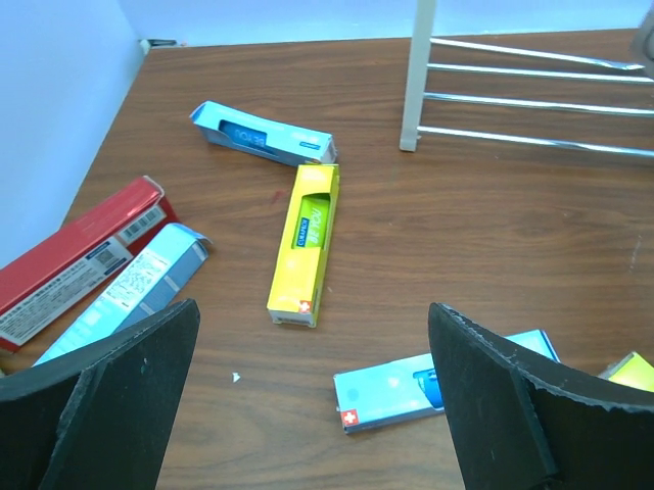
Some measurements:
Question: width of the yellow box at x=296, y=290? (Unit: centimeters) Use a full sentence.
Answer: The width across the yellow box at x=296, y=290 works out to 4.4 centimeters.

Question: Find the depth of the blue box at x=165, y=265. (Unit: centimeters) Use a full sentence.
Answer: The range from the camera to the blue box at x=165, y=265 is 35.1 centimeters.

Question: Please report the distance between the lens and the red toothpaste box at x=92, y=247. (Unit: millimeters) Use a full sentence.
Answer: The red toothpaste box at x=92, y=247 lies at roughly 354 millimeters from the camera.

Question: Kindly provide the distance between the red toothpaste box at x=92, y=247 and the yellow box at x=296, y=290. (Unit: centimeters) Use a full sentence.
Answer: Measured in 3D, the distance from the red toothpaste box at x=92, y=247 to the yellow box at x=296, y=290 is 19.1 centimeters.

